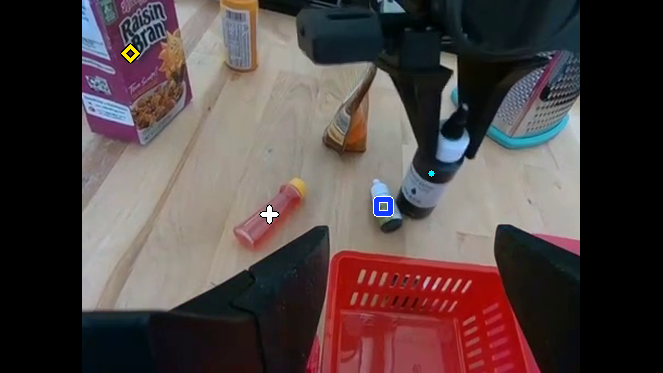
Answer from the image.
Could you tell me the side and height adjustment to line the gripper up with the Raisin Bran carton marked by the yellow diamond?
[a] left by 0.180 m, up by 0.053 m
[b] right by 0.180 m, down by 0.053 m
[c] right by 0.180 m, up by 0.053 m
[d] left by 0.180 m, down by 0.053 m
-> [a] left by 0.180 m, up by 0.053 m
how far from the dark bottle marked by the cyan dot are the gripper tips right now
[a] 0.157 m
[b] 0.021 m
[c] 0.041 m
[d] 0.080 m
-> [a] 0.157 m
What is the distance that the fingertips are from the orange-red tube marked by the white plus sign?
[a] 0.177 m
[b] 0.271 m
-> [a] 0.177 m
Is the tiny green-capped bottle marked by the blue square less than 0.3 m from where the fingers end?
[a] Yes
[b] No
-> [a] Yes
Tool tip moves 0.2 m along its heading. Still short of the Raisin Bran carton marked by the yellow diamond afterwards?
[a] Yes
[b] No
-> [b] No
